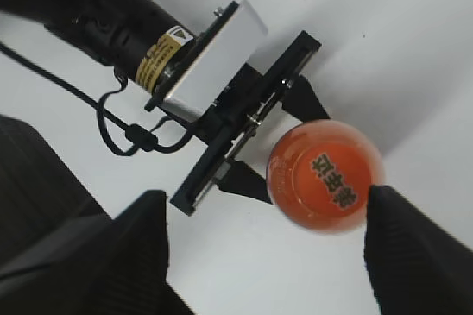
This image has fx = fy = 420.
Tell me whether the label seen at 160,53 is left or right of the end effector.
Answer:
Left, judging by the image.
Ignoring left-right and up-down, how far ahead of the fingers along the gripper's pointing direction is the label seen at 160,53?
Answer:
Around 185 mm forward.
